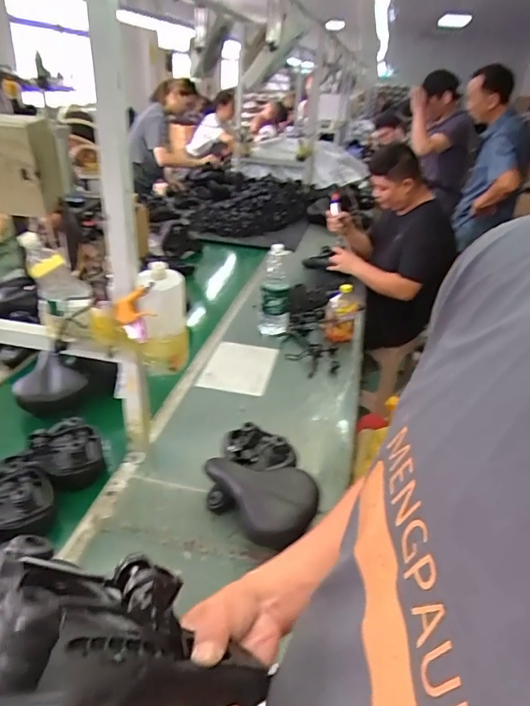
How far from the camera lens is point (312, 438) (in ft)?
4.16

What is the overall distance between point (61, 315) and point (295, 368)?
73.2 centimetres

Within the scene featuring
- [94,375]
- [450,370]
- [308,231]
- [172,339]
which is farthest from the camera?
[308,231]

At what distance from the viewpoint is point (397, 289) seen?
1.94 m

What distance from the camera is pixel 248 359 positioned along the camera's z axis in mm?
1527

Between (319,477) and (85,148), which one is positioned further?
(85,148)

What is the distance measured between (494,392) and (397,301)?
175.5 centimetres

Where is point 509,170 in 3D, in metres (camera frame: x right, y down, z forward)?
(0.925, -0.690, 1.832)

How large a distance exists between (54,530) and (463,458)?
995mm

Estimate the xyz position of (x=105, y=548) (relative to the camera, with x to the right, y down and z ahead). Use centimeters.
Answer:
(-30.7, 37.6, 93.1)

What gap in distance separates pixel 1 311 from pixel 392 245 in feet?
4.69

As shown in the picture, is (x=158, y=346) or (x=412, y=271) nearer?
(x=158, y=346)

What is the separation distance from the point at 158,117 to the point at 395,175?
4.317 feet

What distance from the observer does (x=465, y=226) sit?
2124mm

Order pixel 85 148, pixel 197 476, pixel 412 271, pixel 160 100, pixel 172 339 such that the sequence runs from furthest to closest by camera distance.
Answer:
pixel 160 100, pixel 412 271, pixel 85 148, pixel 197 476, pixel 172 339

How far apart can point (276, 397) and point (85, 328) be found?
0.58 meters

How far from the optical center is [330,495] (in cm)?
109.7

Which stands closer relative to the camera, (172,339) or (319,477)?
(172,339)

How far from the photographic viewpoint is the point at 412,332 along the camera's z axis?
212.6 centimetres

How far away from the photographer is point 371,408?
2176mm

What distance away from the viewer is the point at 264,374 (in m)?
1.47

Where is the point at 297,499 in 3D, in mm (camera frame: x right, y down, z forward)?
(65, 287, 950)

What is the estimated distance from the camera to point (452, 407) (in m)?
0.28
